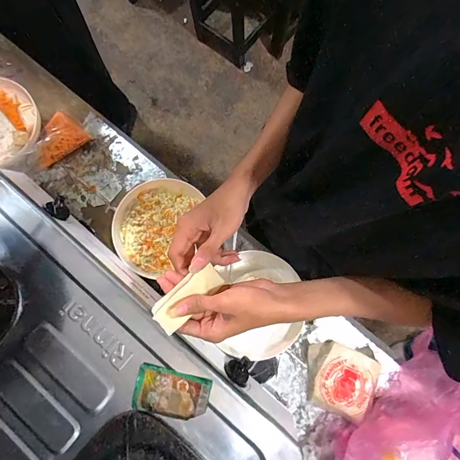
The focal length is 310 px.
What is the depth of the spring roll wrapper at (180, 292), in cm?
37.1
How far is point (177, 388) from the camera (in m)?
0.446
